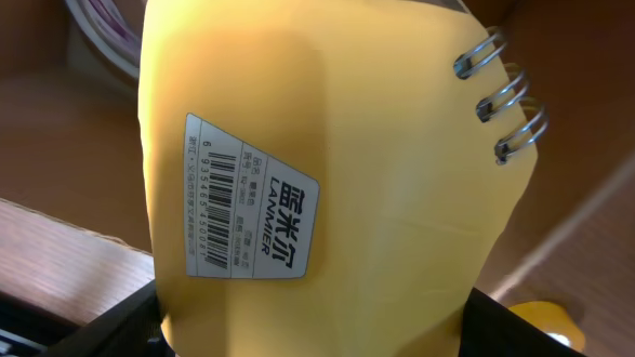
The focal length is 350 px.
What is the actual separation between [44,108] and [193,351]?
0.540ft

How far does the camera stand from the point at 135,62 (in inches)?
6.30

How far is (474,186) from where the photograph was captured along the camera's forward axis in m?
0.068

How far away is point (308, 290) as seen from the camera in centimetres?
7.5

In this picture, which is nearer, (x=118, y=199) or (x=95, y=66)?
(x=95, y=66)

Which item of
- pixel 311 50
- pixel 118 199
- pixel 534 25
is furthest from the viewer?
pixel 118 199

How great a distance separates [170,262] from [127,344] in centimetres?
2.2

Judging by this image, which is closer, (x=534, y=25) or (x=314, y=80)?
(x=314, y=80)

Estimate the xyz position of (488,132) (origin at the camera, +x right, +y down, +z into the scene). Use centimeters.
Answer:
(3.1, -0.8, 6.5)

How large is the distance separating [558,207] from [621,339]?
0.487 ft

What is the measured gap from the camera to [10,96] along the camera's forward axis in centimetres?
17.1

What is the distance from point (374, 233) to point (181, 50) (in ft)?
0.164

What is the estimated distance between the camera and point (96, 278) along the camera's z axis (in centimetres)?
23.8

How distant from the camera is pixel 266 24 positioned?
0.060 meters

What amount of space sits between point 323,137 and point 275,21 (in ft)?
0.072

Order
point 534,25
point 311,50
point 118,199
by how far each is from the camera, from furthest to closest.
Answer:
point 118,199, point 534,25, point 311,50

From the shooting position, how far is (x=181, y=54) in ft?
0.208

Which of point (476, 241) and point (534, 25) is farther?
point (534, 25)

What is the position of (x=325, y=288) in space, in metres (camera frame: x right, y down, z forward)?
(0.002, 0.023, 0.074)

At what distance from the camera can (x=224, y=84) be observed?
0.063 meters

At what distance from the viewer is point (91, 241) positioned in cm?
22.0

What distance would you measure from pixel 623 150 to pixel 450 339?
178 mm

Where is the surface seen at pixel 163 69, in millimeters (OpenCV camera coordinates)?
(-29, -21, 65)
